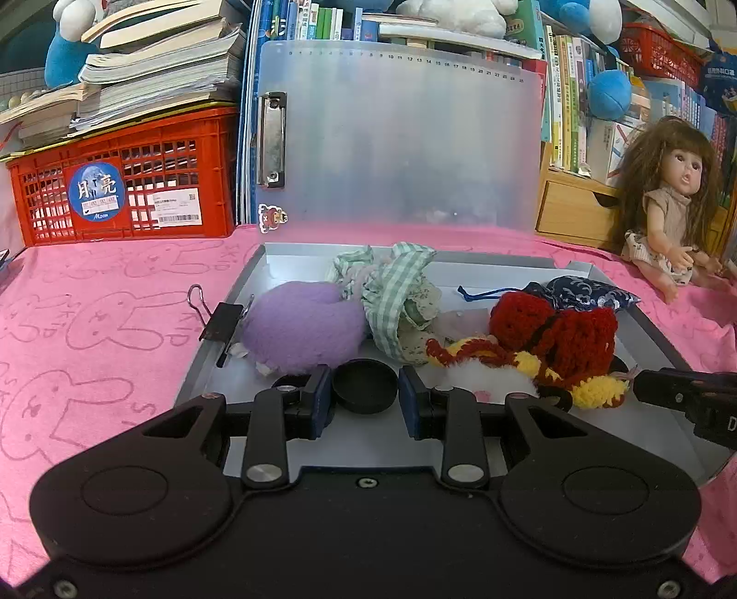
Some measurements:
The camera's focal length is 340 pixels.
**distance camera the purple plush at pixel (304, 330)
1) 0.177 m
2) 0.100 m**
1

**Determine the additional camera distance of the red crate at pixel (125, 184) over the black round lid at pixel (366, 385).
1) 0.078 m
2) 0.594 m
3) 0.302 m
4) 0.153 m**
4

**Tell me the distance from the viewpoint to the grey tray at pixel (207, 360).
1) 0.307 m
2) 0.160 m**
2

**Which is further into the scene, the green gingham pouch at pixel (396, 295) or the pink cloth at pixel (92, 323)?
1) the pink cloth
2) the green gingham pouch**
1

**Find the distance between the binder clip at pixel (221, 320) and the camera.
1) 0.335 m
2) 0.174 m**
2

**Tell me the distance from the camera to the point at (508, 249).
1) 0.349 m
2) 0.684 m**
1

**How far into the scene is the point at (469, 320), counting from the camera?
1) 0.110 m
2) 0.222 m**
2

**What's the camera's distance to the point at (220, 310)?
1) 0.271 m
2) 0.179 m**
2

